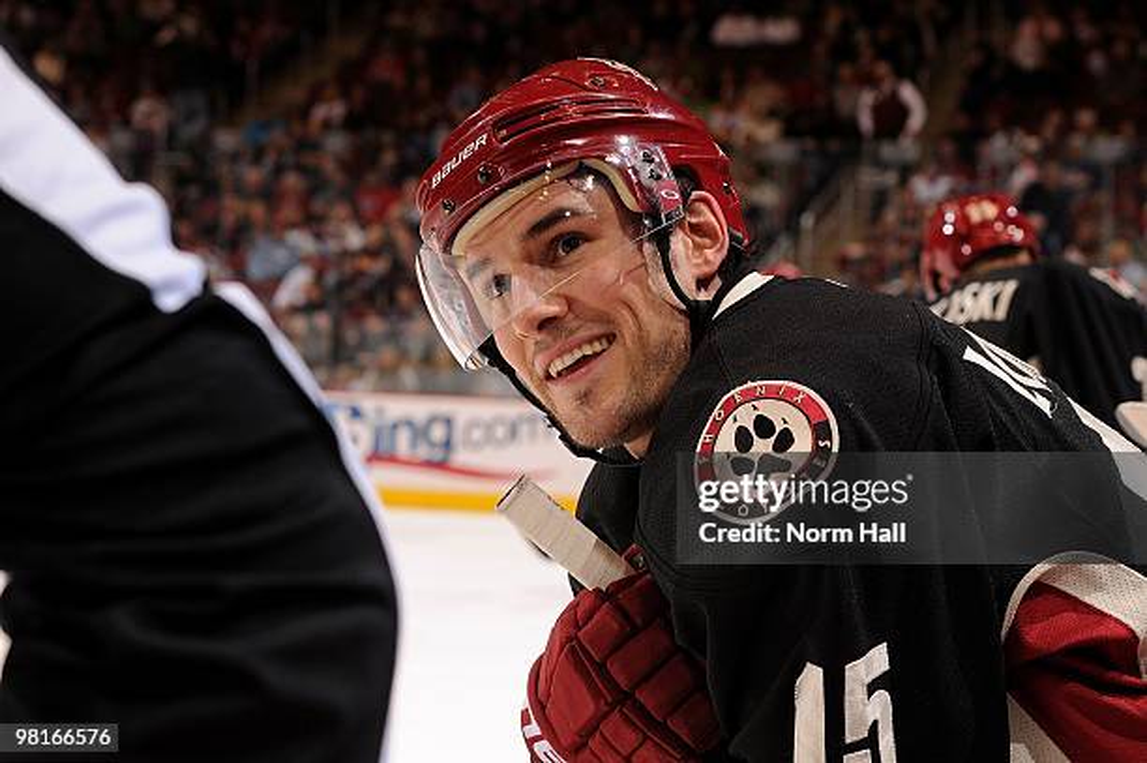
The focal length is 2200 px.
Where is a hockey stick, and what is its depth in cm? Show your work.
Pixel: (561, 535)
Edges: (508, 492), (619, 578)
Apparent span = √((619 − 508)² + (578 − 492)²) = 140 px
True span ≈ 9.7 cm
Distance from the camera = focal length × true span ÷ apparent span = 2200 × 9.7 ÷ 140 = 152.4 cm
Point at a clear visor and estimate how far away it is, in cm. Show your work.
Pixel: (538, 254)
Edges: (430, 312), (671, 180)
Apparent span = √((671 − 430)² + (312 − 180)²) = 275 px
True span ≈ 19.0 cm
Distance from the camera = focal length × true span ÷ apparent span = 2200 × 19.0 ÷ 275 = 152.0 cm
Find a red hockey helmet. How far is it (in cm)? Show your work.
Pixel: (553, 145)
Edges: (418, 257), (685, 107)
Apparent span = √((685 − 418)² + (257 − 107)²) = 306 px
True span ≈ 21.1 cm
Distance from the camera = focal length × true span ÷ apparent span = 2200 × 21.1 ÷ 306 = 151.7 cm
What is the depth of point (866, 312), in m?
1.353
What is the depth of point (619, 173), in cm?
150.8
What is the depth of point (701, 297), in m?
1.514
